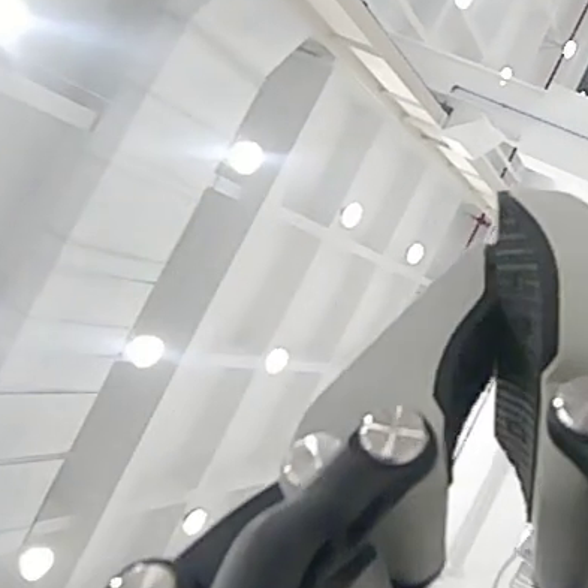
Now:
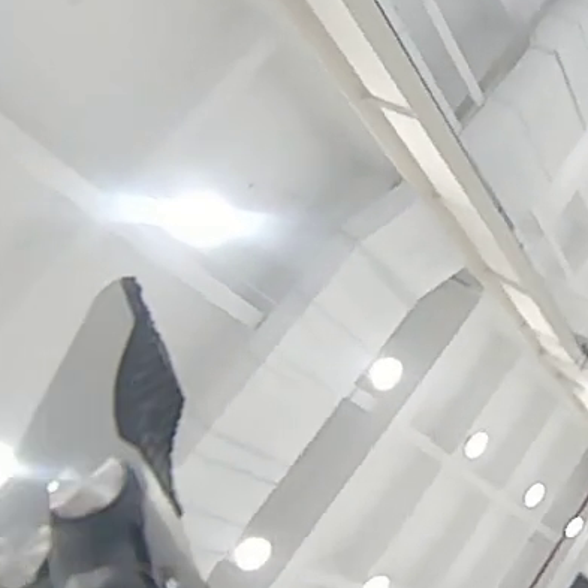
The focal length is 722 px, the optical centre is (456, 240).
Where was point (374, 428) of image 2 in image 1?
[245, 214]
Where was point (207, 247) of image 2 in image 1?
[7, 44]
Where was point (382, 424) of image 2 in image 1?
[252, 208]
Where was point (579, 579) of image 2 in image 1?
hidden
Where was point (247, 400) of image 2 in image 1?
[98, 207]
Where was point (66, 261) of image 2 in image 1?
out of view
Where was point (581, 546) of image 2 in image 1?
hidden
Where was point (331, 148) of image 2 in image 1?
out of view
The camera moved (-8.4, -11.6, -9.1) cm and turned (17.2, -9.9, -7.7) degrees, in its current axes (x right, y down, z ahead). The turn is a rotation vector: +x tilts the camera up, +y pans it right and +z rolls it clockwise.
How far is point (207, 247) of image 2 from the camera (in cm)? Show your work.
Match in image 1: (7, 44)
Lens distortion: too large to triangulate
Depth ≈ 360.5 cm
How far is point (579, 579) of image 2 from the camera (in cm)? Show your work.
Match in image 1: hidden, so can't triangulate
Depth ≈ 665.1 cm
